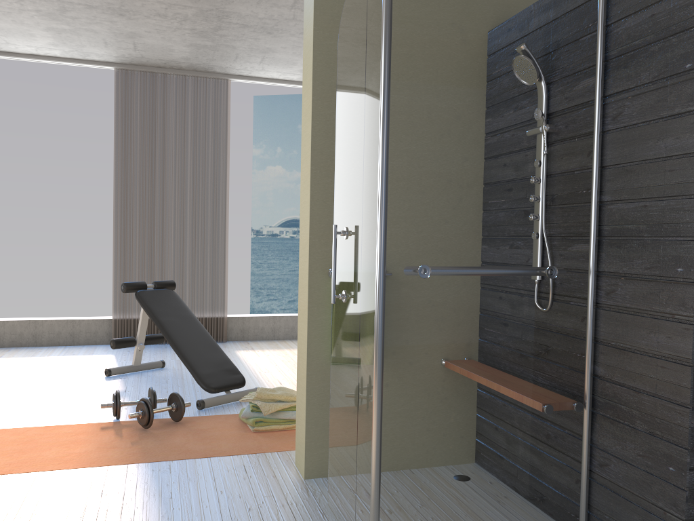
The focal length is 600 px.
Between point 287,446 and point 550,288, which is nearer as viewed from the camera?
point 550,288

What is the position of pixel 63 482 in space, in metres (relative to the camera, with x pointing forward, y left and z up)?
(2.68, 1.26, -0.99)

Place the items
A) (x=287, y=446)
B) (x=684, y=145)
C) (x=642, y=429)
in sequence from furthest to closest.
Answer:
(x=287, y=446) → (x=642, y=429) → (x=684, y=145)

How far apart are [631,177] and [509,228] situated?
0.44 m

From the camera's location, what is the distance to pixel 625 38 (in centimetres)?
207

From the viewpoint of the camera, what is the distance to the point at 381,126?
6.31ft

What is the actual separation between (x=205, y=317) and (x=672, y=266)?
5049 mm

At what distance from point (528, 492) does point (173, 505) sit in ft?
4.63

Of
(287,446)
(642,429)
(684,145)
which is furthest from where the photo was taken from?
(287,446)

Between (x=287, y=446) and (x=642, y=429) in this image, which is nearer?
(x=642, y=429)

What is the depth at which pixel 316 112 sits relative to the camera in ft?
8.92

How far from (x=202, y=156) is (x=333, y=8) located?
3703mm

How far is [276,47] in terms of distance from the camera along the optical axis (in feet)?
17.2

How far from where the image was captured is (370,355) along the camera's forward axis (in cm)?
199

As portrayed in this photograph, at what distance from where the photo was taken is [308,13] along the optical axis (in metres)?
2.80

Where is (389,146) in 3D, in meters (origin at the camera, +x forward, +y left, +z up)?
(1.93, -0.14, 0.36)

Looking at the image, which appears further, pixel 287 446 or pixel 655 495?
pixel 287 446

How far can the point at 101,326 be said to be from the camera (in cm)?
600

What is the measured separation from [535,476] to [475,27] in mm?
1568

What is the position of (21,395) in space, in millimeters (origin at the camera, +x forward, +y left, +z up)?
(4098, 2220, -917)

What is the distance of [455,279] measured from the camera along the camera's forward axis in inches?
79.3

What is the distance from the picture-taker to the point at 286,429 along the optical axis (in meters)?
3.46

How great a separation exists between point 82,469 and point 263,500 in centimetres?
95
